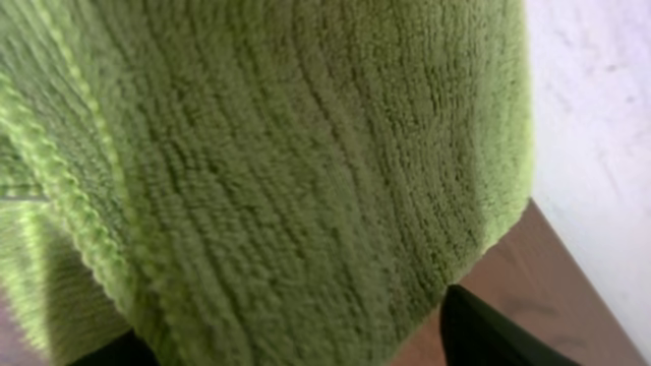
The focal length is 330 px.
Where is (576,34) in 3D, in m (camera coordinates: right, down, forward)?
(0.160, -0.096, 0.210)

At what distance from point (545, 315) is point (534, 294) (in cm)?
3.5

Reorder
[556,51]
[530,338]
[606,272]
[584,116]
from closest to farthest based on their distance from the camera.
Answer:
[530,338], [556,51], [584,116], [606,272]

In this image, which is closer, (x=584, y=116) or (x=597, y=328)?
(x=584, y=116)

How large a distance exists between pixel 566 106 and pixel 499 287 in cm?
15.7

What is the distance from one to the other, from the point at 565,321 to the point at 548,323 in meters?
0.038

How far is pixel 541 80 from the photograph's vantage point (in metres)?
0.241

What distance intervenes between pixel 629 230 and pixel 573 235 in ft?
0.150

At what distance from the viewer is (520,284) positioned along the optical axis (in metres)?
0.304

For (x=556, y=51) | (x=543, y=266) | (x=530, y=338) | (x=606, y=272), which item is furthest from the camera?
(x=606, y=272)

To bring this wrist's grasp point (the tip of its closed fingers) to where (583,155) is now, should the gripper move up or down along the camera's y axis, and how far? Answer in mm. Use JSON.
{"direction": "up", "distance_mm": 58}

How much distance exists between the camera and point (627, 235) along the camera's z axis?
32.5cm

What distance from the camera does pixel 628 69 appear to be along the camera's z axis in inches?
8.38

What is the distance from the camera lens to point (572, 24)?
20.7cm

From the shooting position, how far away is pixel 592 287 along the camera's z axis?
40.1 centimetres

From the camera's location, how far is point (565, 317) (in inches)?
13.96

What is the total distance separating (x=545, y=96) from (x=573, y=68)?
0.026 meters

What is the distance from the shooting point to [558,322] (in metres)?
0.347

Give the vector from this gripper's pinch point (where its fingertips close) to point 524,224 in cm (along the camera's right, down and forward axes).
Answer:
(18.8, 0.5, 21.7)

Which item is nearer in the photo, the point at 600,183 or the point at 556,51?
the point at 556,51

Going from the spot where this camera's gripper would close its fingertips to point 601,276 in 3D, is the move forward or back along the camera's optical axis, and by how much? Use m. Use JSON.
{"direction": "forward", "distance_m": 0.293}

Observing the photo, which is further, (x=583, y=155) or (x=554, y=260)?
(x=554, y=260)

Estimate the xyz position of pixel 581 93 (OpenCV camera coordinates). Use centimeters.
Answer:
(18.4, -6.6, 23.7)

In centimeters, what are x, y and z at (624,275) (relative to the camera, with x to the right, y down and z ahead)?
(33.7, 10.4, 37.2)

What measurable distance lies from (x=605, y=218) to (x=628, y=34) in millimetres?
196

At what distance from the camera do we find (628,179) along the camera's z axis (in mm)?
277

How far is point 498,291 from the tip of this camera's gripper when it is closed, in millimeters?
248
